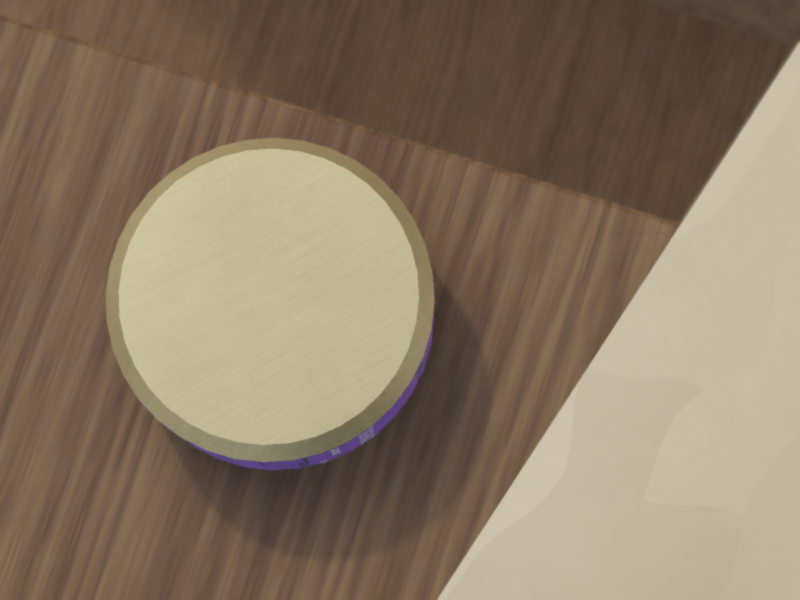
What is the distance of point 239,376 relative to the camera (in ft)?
1.431

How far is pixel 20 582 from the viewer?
463mm

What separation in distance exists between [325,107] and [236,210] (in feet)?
2.736

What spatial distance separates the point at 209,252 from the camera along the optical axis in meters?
0.442

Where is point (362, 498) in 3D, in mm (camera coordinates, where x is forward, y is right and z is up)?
(465, -10, -54)

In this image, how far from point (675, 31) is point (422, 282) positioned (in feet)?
2.886

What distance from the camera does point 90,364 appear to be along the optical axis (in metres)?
0.472

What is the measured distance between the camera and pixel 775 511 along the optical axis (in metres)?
0.463

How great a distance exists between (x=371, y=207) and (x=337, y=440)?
0.061 meters

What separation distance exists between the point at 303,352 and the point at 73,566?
0.090m

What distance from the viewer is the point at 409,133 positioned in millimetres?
1265

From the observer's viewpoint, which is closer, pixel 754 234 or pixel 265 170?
pixel 265 170

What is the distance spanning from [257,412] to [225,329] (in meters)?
0.023

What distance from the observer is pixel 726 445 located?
0.466 metres

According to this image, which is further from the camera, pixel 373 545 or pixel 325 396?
pixel 373 545

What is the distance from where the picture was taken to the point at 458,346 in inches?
18.59

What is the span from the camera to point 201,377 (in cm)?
43.6

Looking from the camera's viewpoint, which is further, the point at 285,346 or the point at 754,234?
the point at 754,234

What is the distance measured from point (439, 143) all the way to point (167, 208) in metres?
0.829

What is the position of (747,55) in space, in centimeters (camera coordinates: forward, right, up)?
(127.2, 25.7, 18.1)

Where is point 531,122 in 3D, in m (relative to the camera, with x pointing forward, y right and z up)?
(1.265, 0.097, 0.131)
